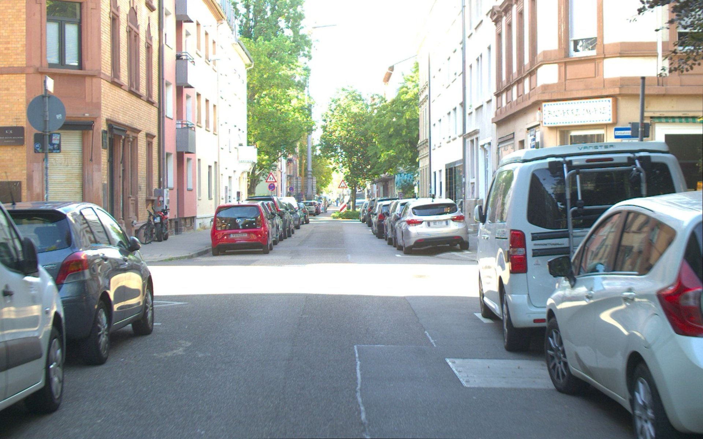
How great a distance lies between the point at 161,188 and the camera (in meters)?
43.8

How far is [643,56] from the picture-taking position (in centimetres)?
3110

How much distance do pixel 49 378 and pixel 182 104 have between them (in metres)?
41.5

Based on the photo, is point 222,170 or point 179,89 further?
point 222,170

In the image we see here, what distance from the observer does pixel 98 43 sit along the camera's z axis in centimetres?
3379

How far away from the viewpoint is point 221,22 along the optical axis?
2484 inches

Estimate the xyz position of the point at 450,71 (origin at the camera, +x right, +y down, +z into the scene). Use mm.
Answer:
(5550, -7809, 68545)

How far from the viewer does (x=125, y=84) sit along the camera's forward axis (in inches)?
1415

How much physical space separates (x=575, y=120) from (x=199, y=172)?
26199 mm

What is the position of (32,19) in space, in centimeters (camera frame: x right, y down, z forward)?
(-827, -507, 3275)

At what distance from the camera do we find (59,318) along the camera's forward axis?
28.6 ft

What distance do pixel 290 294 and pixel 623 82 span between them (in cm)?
1530

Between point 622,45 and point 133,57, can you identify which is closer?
point 622,45

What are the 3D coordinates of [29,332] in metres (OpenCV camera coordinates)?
(-2.01, 0.73, 7.88)

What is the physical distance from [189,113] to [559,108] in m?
23.3

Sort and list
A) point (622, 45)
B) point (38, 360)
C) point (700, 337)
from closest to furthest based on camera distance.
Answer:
1. point (700, 337)
2. point (38, 360)
3. point (622, 45)

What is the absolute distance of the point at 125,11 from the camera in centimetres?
3609

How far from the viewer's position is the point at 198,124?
53382 millimetres

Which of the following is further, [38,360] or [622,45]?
[622,45]

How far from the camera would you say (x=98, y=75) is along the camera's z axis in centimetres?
3370

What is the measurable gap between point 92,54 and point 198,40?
854 inches

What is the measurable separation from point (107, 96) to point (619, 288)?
27456mm

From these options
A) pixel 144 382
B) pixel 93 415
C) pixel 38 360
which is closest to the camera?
pixel 38 360
